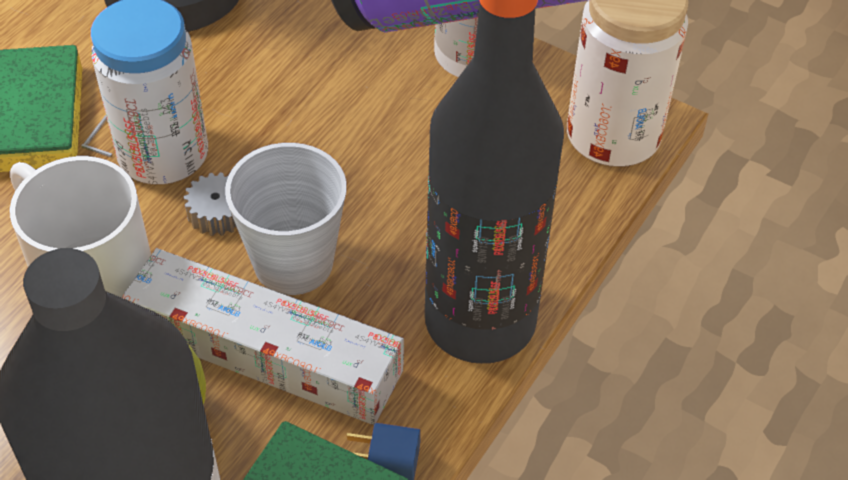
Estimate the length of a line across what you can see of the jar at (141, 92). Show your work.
Real size ≈ 6.5 cm
Edge pixels: (102, 99), (197, 83)
Apparent size = √((197 - 102)² + (99 - 83)²) = 96 px
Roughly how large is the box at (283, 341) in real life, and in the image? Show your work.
Real size ≈ 18.3 cm
Edge pixels: (131, 283), (395, 384)
Apparent size = √((395 - 131)² + (384 - 283)²) = 283 px
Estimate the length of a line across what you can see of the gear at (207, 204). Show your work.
Real size ≈ 4.2 cm
Edge pixels: (203, 177), (213, 233)
Apparent size = √((213 - 203)² + (233 - 177)²) = 57 px
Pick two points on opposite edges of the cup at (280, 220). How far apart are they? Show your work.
Real size ≈ 10.0 cm
Edge pixels: (268, 288), (294, 143)
Apparent size = √((294 - 268)² + (288 - 143)²) = 147 px
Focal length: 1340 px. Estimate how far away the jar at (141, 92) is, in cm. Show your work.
Distance from the camera = focal length × real size / apparent size = 1340 × 6.5 / 96 = 90.7 cm
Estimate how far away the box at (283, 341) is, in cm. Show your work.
Distance from the camera = focal length × real size / apparent size = 1340 × 18.3 / 283 = 86.7 cm
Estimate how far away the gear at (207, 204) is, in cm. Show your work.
Distance from the camera = focal length × real size / apparent size = 1340 × 4.2 / 57 = 98.7 cm
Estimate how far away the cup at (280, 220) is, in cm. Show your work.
Distance from the camera = focal length × real size / apparent size = 1340 × 10.0 / 147 = 91.2 cm
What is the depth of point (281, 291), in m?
0.910
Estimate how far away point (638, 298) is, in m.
2.053
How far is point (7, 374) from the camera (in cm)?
57.8
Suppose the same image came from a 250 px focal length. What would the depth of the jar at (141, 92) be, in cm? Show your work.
Distance from the camera = focal length × real size / apparent size = 250 × 6.5 / 96 = 16.9 cm
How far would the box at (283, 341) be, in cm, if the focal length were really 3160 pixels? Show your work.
Distance from the camera = focal length × real size / apparent size = 3160 × 18.3 / 283 = 204.3 cm
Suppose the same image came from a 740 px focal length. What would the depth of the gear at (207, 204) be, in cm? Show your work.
Distance from the camera = focal length × real size / apparent size = 740 × 4.2 / 57 = 54.5 cm
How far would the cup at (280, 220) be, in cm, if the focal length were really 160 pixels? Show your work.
Distance from the camera = focal length × real size / apparent size = 160 × 10.0 / 147 = 10.9 cm
